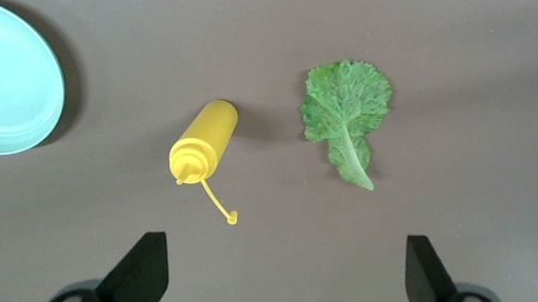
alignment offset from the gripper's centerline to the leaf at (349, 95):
right by 5.4 cm and up by 2.1 cm
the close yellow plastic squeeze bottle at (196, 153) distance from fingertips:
23.9 cm
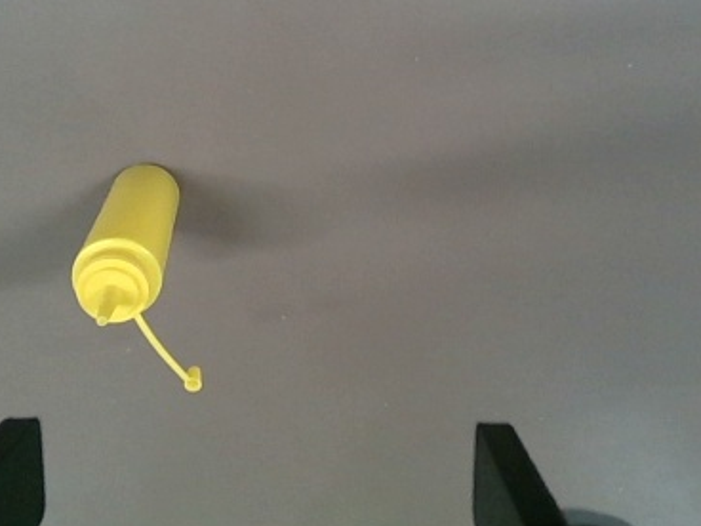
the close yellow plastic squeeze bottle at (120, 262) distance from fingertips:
22.6 cm
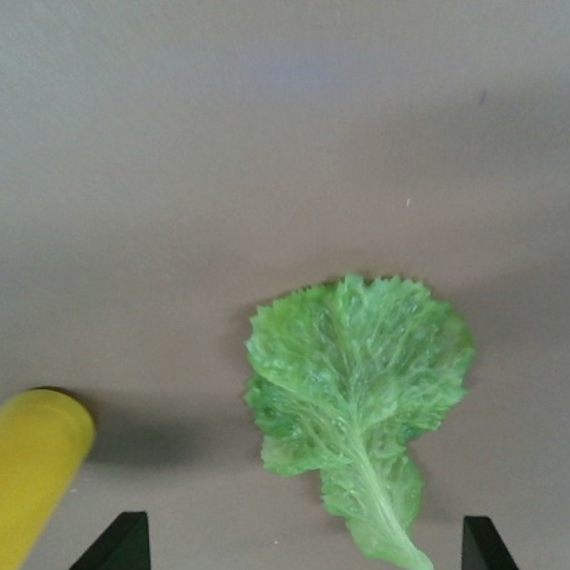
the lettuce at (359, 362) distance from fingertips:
10.6 cm
